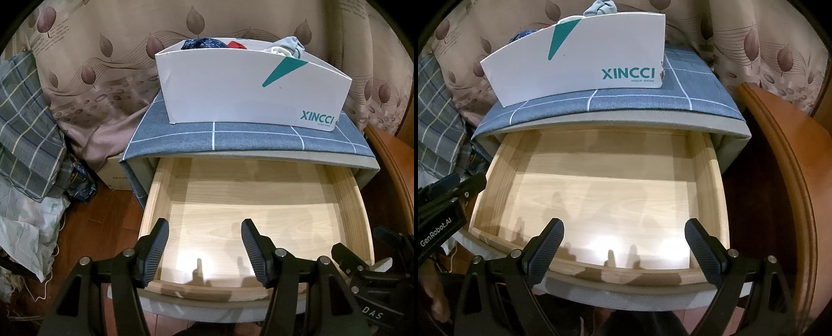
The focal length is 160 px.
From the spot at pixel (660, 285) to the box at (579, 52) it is 0.300 m.
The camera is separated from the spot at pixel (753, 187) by 0.207 m.
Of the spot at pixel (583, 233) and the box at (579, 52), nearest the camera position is the box at (579, 52).
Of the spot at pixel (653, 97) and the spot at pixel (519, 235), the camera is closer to the spot at pixel (653, 97).
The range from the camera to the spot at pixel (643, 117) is 0.176 m.
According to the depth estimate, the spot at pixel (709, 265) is 0.066 m from the camera.
